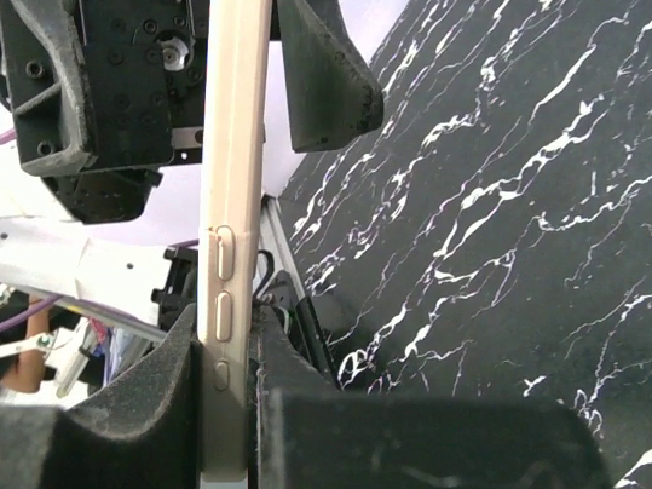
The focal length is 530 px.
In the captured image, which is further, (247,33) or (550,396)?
(550,396)

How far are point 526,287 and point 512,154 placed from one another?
113 millimetres

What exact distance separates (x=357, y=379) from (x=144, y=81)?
1.003 feet

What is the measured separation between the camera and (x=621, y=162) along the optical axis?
32.9 centimetres

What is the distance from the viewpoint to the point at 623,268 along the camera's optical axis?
0.980ft

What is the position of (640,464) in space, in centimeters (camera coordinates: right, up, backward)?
(13.9, -9.8, -25.0)

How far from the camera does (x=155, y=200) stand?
0.755 metres

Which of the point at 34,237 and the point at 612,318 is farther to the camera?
the point at 34,237

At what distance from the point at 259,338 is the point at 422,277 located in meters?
0.328

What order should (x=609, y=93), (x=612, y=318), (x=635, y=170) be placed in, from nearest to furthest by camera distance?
(x=612, y=318) → (x=635, y=170) → (x=609, y=93)

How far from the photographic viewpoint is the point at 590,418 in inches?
10.88

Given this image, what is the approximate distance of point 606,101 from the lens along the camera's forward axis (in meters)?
0.358

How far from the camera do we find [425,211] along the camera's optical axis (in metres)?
0.463

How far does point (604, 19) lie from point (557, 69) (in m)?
0.040

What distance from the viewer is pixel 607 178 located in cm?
33.2

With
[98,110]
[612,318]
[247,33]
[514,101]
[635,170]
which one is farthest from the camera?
[514,101]

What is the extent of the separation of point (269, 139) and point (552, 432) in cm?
74.0

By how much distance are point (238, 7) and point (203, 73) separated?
0.140 m

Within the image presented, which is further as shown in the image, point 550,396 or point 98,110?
point 550,396

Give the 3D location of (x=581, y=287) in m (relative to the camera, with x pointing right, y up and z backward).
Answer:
(0.141, -0.024, -0.313)

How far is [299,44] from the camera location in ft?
0.662

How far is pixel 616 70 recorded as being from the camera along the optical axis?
0.363 metres

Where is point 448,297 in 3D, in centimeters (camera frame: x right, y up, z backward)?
(8.7, -3.8, -39.4)
